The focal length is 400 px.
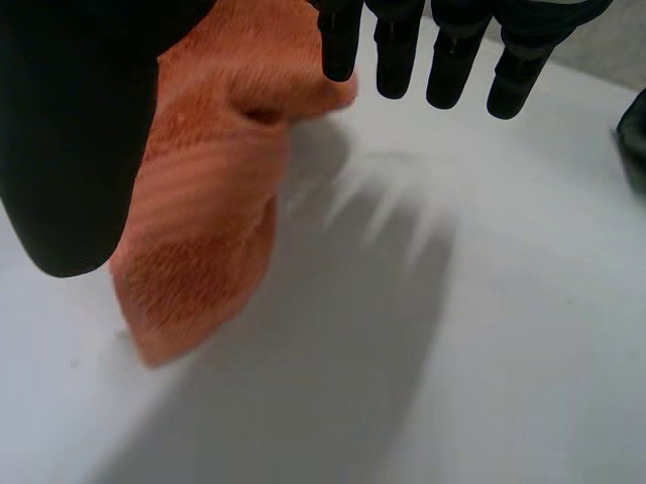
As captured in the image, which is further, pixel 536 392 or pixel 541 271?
pixel 541 271

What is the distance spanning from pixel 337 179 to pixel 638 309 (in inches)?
7.15

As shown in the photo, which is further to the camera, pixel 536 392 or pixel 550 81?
pixel 550 81

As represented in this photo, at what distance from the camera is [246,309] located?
16.5 centimetres

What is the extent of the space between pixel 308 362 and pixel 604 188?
11.70 inches

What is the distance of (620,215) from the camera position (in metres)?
0.289

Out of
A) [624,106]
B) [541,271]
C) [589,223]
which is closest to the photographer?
[541,271]

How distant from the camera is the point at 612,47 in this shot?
0.588 metres

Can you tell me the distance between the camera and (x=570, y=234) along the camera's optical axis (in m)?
0.255

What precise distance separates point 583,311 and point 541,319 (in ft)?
0.098

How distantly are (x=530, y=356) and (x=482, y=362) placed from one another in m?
0.026

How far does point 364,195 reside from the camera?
0.785ft

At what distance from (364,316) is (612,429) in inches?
4.21

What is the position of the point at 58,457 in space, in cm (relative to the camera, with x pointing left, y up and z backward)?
(7.8, -6.5, -11.7)

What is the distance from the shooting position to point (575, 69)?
62.1cm

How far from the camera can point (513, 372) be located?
6.57 inches

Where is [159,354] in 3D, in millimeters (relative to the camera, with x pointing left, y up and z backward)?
(58, -42, -145)

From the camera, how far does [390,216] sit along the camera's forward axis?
0.229m

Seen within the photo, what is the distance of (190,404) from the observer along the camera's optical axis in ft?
0.438

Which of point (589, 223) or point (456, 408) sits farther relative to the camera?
point (589, 223)

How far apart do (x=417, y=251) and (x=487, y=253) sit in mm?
43

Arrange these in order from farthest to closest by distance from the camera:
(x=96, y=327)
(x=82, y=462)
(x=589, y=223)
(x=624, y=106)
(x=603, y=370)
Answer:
(x=624, y=106)
(x=589, y=223)
(x=603, y=370)
(x=96, y=327)
(x=82, y=462)

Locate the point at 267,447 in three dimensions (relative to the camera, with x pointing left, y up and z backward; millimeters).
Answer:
(17, -68, -128)
